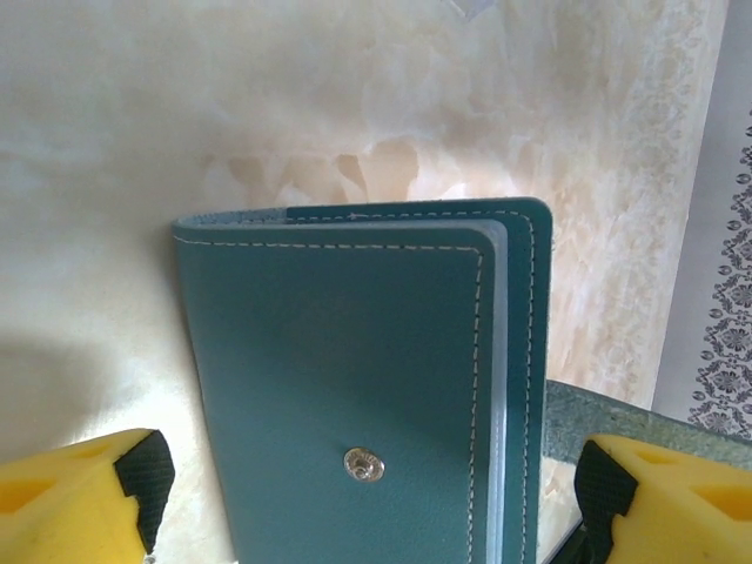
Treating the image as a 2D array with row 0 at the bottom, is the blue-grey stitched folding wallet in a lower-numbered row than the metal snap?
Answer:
no
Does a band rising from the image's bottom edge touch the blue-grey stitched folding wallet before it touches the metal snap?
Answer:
no
